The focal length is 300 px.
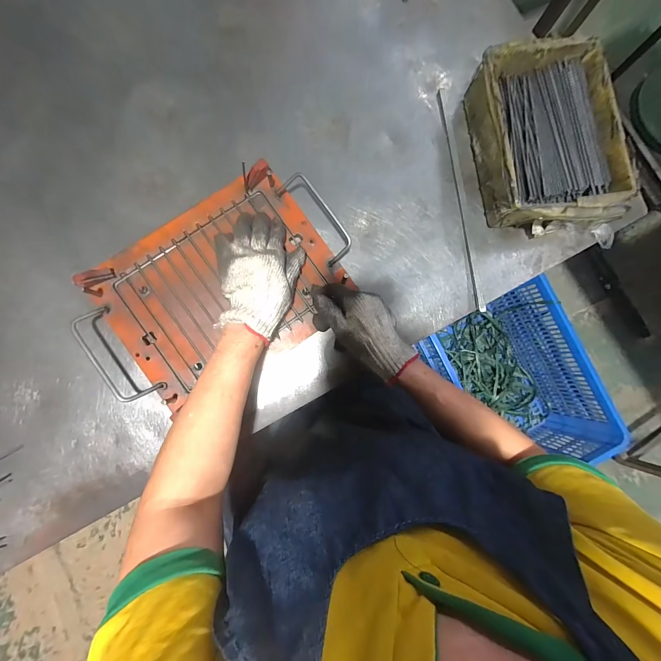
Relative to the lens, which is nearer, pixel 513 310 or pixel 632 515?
pixel 632 515

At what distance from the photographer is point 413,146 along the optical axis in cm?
47.4

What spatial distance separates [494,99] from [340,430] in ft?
1.61

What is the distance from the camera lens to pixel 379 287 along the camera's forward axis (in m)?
0.45

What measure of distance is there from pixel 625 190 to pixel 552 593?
19.76 inches

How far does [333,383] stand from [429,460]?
189mm

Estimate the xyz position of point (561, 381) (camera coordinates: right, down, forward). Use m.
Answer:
(0.780, 0.173, 1.019)

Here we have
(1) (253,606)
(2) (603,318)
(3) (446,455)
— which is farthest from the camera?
(2) (603,318)

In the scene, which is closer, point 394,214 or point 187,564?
point 187,564

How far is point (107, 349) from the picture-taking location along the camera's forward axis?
0.42 meters

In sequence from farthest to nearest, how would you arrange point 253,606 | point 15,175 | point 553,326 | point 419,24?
point 553,326 → point 419,24 → point 15,175 → point 253,606

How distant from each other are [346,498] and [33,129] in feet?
2.17

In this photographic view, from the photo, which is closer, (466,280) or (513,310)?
(466,280)

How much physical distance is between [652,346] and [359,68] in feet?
4.93

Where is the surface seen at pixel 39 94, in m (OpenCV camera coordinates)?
(-0.441, -0.358, 0.458)

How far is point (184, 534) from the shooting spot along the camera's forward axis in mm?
246

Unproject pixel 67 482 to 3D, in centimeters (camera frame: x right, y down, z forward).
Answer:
(-35.1, 20.3, 40.3)

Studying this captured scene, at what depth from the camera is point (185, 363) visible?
414mm

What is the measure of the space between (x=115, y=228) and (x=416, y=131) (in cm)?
48.1

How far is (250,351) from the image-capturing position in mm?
349

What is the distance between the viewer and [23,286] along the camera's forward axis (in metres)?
0.42

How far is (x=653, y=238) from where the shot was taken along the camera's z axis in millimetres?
1207

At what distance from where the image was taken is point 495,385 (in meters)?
1.11
